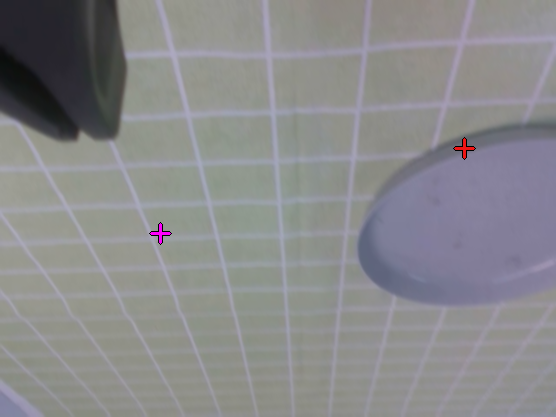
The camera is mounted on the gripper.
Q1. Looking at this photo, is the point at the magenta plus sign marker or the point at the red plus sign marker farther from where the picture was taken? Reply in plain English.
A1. Of the point at the magenta plus sign marker and the point at the red plus sign marker, the one with the larger depth is the point at the magenta plus sign marker.

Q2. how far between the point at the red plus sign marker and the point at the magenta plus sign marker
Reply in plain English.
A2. As the crow flies, the point at the red plus sign marker to the point at the magenta plus sign marker is 23.0 centimetres.

